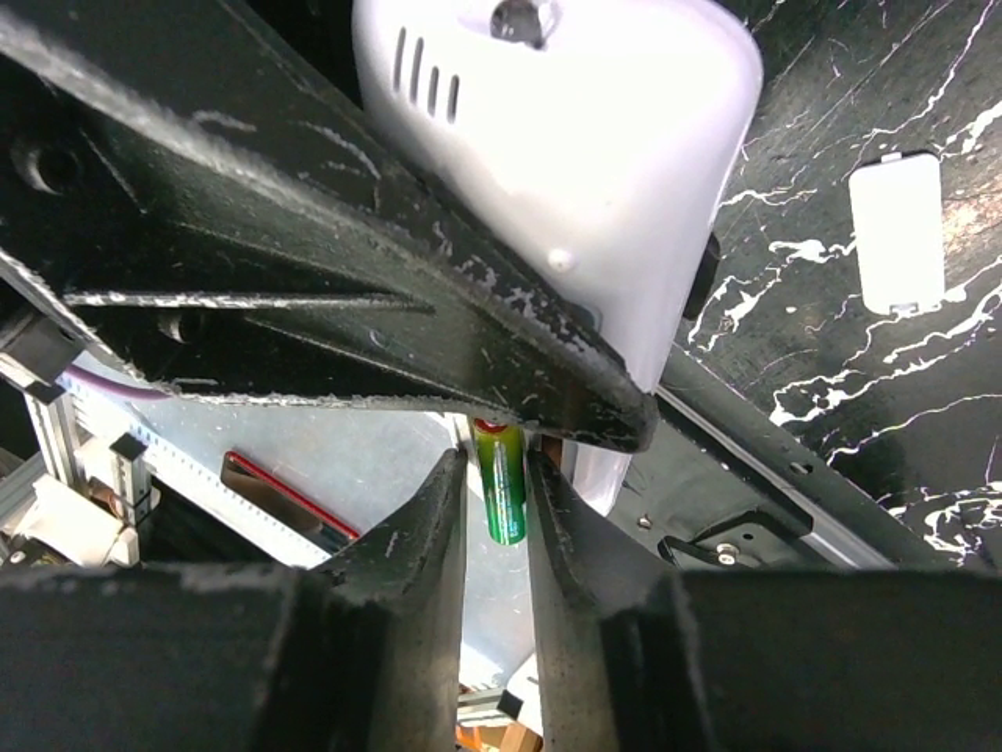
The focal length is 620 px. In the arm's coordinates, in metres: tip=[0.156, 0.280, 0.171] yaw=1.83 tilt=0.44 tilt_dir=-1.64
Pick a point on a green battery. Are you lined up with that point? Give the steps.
Green battery: at (498, 442)
Spot straight below the gripper: (658, 193)
Offset right in the picture ≈ 0.006 m (measured parallel to the ground, though from here the point appears left of the landing spot)
Offset up in the picture ≈ 0.021 m (measured parallel to the ground, though from here the point appears below the landing spot)
Picture right, in the arm's axes = (cos(yaw), sin(yaw)) = (cos(1.83), sin(1.83)) = (-0.256, 0.967)
Picture up, in the arm's axes = (-sin(yaw), cos(yaw)) = (-0.967, -0.256)
Move = offset right × picture right + offset up × picture up = 0.006 × (-0.256, 0.967) + 0.021 × (-0.967, -0.256) = (-0.022, 0.000) m
Target = tip + move = (0.156, 0.280) + (-0.022, 0.000) = (0.134, 0.280) m
Length of the move = √((-0.022)² + 0.000²) = 0.022 m
Lined up (within 0.02 m)? 0.022 ≥ 0.02, so no
